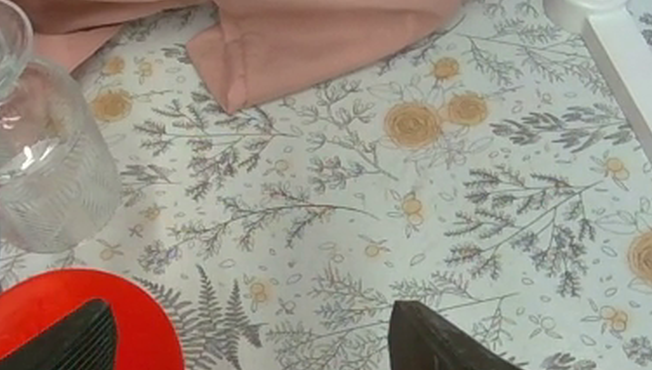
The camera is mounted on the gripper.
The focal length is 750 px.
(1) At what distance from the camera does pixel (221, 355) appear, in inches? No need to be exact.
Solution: Pixel (221, 355) sits about 18 inches away.
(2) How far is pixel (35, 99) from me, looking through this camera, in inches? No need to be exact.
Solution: Its depth is about 12 inches.
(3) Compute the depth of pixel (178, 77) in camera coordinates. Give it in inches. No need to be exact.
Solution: The depth is 22 inches.
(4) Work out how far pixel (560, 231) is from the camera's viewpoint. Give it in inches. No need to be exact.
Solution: Around 20 inches.
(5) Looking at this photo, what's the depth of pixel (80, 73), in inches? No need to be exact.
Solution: Around 23 inches.
